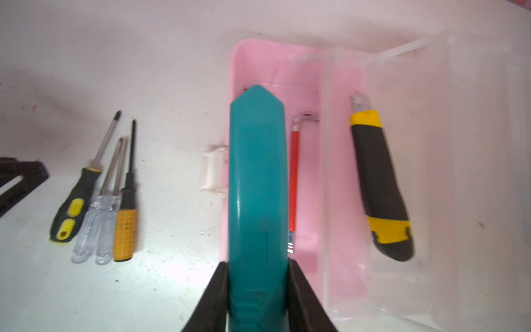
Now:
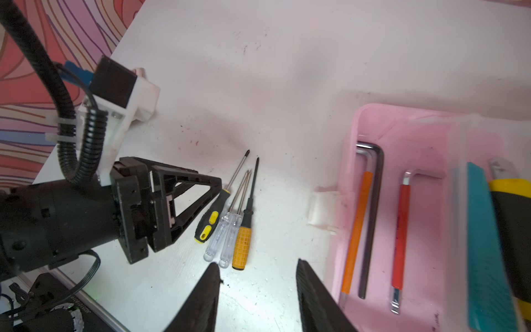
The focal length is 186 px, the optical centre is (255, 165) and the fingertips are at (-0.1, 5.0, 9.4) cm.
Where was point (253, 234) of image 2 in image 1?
[140, 215]
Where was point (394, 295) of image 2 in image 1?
[289, 238]
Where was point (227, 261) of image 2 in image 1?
[108, 255]
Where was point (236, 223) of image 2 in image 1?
[113, 208]
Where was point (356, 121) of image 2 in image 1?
[233, 61]
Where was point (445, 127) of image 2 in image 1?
[319, 64]
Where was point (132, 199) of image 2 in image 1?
out of view
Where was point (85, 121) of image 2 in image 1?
out of view
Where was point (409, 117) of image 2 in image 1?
[289, 56]
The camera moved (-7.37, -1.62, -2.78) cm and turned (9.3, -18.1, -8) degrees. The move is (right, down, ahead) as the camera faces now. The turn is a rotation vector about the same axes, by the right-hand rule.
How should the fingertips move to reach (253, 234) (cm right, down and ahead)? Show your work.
Same point in image 1: (140, 215)
Lens distortion: small
Without the rotation = (140, 215) rotated by (-9.3, 18.1, 8) degrees = (199, 228)
Parallax in x = 199 - 253 = -54 px
Pixels from centre = 199 - 255 = -56 px
Depth = (focal length · move right - pixels from centre · move ahead) / parallax = (186 · (-7.37) - (-56) · (-2.78)) / (-54) = (-1370.82 - 155.68) / (-54) = -1526.5 / (-54) = 28.3 cm
Right of the camera ≈ -0.3 cm
Down from the camera ≈ 9.8 cm
From the fingertips = (right, down, depth) - fingertips = (-0.3, 9.8, 28.3) - (-0.1, 5.0, 9.4) = (-0.2, 4.8, 18.9) cm
Would closing now pinch that exact spot? no
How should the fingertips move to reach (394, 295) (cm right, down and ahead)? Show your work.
Same point in image 1: (289, 238)
Lens distortion: small
Without the rotation = (289, 238) rotated by (-9.3, 18.1, 8) degrees = (346, 297)
Parallax in x = 346 - 394 = -48 px
Pixels from centre = 346 - 255 = 91 px
Depth = (focal length · move right - pixels from centre · move ahead) / parallax = (186 · (-7.37) - 91 · (-2.78)) / (-48) = (-1370.82 - (-252.98)) / (-48) = -1117.84 / (-48) = 23.3 cm
Right of the camera ≈ 17.5 cm
Down from the camera ≈ 15.3 cm
From the fingertips = (right, down, depth) - fingertips = (17.5, 15.3, 23.3) - (-0.1, 5.0, 9.4) = (17.6, 10.3, 13.9) cm
Would closing now pinch that exact spot? no
